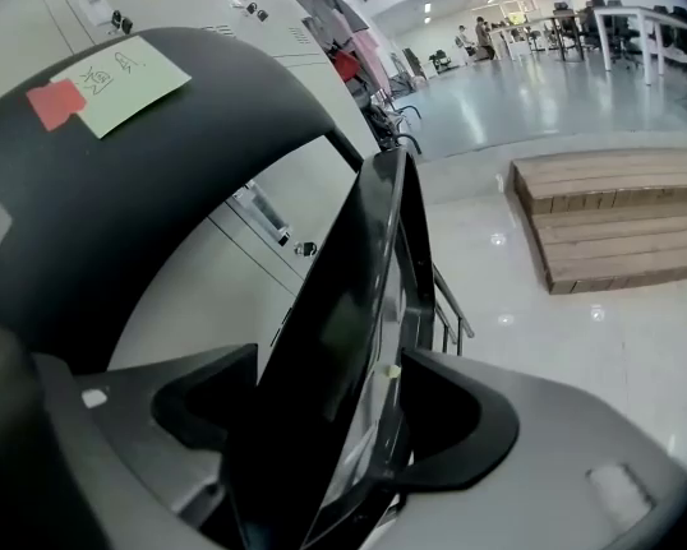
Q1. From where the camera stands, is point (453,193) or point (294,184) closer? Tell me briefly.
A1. point (294,184)

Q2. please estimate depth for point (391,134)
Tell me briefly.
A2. Looks like 1.035 meters.

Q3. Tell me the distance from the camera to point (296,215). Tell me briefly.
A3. About 0.301 meters.

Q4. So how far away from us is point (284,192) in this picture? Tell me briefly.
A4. Roughly 0.278 meters from the viewpoint.

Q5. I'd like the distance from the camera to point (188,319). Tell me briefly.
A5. Maybe 0.172 meters.

